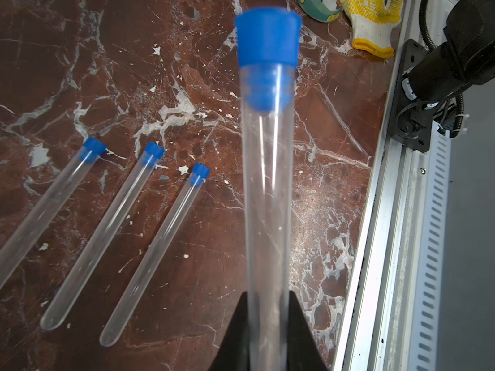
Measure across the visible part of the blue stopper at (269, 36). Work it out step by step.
Physical size ~ 1.6 cm
Endpoints: (237, 36), (298, 37)
Size in the image = sqrt((298 - 237)**2 + (37 - 36)**2) = 61 px
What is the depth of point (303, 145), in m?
0.27
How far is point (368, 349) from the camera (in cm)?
22.9
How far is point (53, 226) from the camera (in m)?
0.18
